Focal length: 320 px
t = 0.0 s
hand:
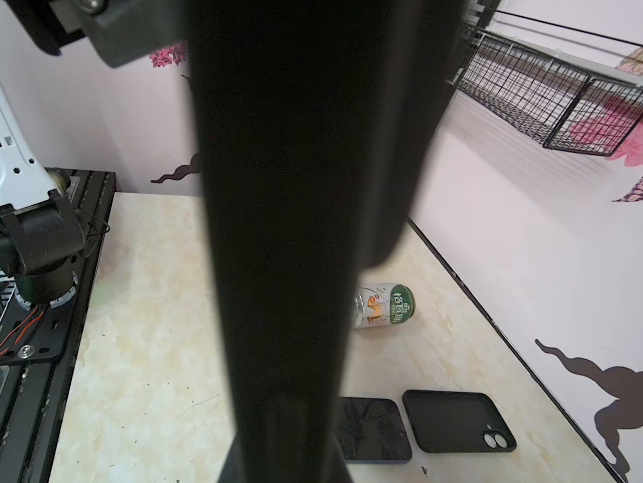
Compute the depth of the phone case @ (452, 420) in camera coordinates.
Close to 49.8 centimetres.
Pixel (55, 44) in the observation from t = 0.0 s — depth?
Somewhere near 9.1 centimetres.
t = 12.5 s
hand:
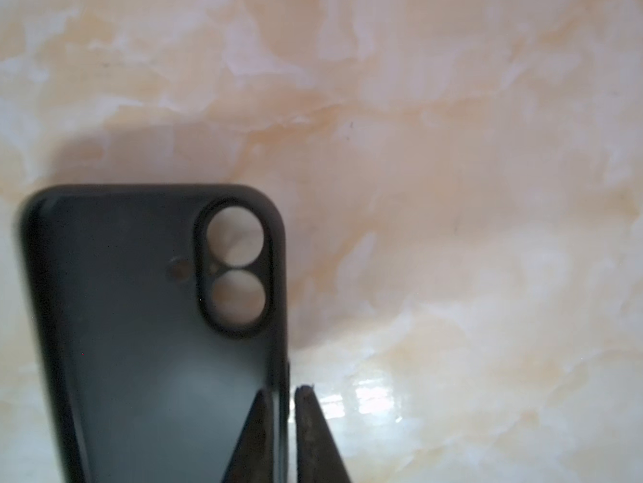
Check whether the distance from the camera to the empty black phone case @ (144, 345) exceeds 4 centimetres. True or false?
true
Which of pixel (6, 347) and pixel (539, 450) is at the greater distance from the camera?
Pixel (539, 450) is further.
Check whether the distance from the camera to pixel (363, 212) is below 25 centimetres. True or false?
true
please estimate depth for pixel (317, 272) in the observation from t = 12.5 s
I'd say 10.6 centimetres.
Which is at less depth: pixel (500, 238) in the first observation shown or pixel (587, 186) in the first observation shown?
pixel (587, 186) in the first observation shown
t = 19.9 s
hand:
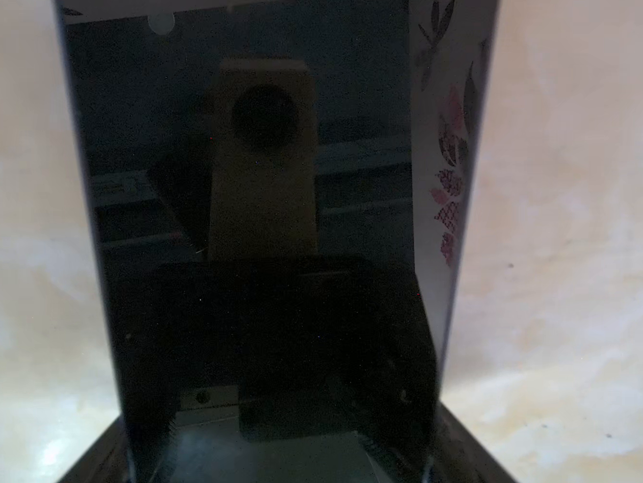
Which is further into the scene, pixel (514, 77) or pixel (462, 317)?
It would be pixel (462, 317).
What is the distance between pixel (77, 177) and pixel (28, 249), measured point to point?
Straight line: 2.2 centimetres.
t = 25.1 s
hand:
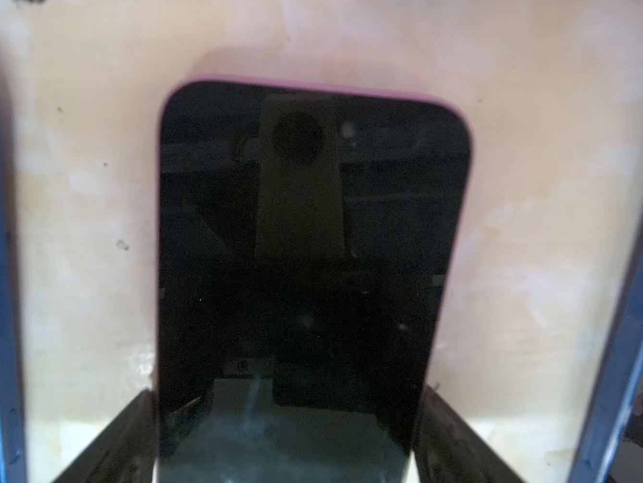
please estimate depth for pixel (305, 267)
It's 7.9 centimetres away.
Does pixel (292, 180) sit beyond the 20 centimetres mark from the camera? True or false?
false
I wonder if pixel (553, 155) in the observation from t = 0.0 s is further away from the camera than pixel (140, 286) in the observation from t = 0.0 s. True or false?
true
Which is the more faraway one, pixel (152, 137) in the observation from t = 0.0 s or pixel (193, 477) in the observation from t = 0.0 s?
Pixel (152, 137) in the observation from t = 0.0 s.
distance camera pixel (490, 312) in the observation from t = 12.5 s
That's 11.8 centimetres.
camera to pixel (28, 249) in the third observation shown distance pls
Its depth is about 6.8 centimetres.
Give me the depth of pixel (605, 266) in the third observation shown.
About 9.4 centimetres.
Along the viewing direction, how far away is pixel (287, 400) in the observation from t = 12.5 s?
I'd say 11.3 centimetres.
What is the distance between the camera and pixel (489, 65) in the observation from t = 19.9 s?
It's roughly 6.8 centimetres from the lens.
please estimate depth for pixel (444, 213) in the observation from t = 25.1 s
Depth: 7.8 centimetres.
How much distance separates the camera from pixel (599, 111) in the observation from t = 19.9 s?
Approximately 7.6 centimetres.
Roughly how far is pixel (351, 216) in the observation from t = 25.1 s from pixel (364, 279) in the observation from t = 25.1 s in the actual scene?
Looks like 1.5 centimetres.
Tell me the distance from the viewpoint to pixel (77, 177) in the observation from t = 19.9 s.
Somewhere near 6.4 centimetres.
